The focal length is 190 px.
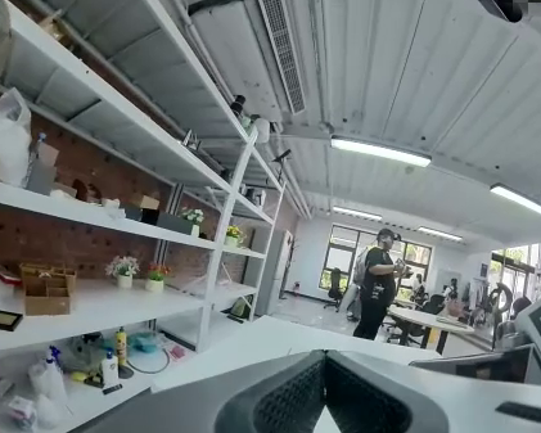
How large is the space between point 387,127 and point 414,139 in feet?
1.303

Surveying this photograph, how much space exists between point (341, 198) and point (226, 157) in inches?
113.83

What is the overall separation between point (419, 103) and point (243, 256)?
3175mm

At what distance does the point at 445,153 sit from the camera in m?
1.940

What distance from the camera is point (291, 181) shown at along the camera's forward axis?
150.66 inches

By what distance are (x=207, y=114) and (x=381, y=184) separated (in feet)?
10.591

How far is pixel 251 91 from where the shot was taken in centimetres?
198.0

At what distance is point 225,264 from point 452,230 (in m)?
5.013

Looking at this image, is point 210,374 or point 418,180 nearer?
point 210,374

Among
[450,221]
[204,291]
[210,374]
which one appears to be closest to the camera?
[210,374]

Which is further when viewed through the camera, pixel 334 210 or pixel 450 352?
pixel 334 210

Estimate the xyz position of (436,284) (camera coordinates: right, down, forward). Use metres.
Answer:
(4.274, 1.645, 3.633)

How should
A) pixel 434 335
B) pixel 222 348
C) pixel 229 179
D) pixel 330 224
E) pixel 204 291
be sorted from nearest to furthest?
pixel 222 348 < pixel 204 291 < pixel 229 179 < pixel 434 335 < pixel 330 224

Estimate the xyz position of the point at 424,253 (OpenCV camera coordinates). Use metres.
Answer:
(3.925, 0.825, 3.901)

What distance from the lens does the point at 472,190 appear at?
86.06 inches

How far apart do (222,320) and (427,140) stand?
3.379 metres

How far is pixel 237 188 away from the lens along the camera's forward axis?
1.572 metres

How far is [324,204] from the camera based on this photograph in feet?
15.897

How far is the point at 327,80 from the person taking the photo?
1.781 metres

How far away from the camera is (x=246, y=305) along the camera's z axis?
9.282 feet

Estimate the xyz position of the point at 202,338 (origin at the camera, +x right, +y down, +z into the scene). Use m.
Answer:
(-0.559, 0.883, 1.295)

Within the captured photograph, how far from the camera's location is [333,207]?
15.099 feet

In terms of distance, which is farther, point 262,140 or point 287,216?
point 287,216
